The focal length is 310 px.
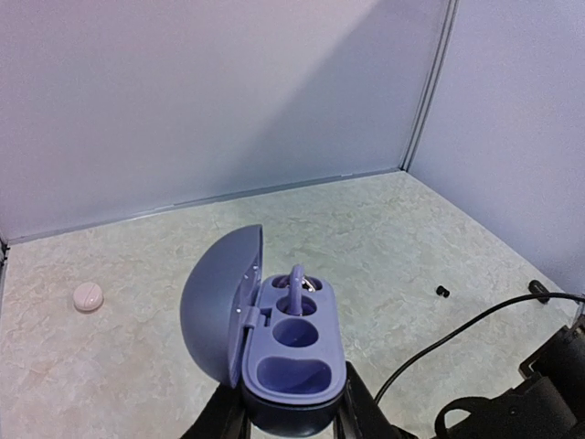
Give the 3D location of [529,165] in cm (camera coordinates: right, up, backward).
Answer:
(66.2, 13.7, -67.6)

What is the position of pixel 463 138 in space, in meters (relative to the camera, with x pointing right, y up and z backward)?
(0.539, 0.238, -0.842)

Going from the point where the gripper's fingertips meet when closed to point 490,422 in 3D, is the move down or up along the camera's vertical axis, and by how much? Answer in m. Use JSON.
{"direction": "down", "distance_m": 0.065}

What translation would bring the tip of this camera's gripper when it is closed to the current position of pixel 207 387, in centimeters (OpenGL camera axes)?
(-10.2, -15.8, -24.1)

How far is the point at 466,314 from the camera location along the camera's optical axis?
496 mm

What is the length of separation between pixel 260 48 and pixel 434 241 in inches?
22.47

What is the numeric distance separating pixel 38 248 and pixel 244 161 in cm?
47.7

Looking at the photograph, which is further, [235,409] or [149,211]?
[149,211]

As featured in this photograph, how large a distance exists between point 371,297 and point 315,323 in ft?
1.474

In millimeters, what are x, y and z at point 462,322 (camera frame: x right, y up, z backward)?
(310, -191, -477)

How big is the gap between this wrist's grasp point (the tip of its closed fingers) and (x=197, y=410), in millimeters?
297

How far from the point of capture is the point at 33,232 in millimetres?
486

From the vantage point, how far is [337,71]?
0.686 meters

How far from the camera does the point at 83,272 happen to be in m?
0.436

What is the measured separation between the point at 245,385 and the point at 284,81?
651mm

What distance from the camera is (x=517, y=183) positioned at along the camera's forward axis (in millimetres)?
717

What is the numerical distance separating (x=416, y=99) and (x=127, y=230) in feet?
2.936

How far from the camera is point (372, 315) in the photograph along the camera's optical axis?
0.474 m

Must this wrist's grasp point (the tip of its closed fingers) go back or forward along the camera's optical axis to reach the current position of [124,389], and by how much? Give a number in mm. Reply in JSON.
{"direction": "forward", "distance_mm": 211}

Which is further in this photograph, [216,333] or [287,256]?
[287,256]

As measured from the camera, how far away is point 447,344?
0.435m

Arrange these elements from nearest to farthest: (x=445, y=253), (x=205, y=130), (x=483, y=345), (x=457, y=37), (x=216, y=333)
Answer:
(x=216, y=333), (x=483, y=345), (x=205, y=130), (x=445, y=253), (x=457, y=37)

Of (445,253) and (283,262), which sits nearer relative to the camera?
(283,262)

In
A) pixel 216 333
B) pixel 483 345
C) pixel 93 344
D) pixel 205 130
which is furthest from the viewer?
pixel 205 130

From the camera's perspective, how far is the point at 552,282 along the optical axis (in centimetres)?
61.0

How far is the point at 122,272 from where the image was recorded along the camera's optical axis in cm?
45.7

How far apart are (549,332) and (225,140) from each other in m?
0.813
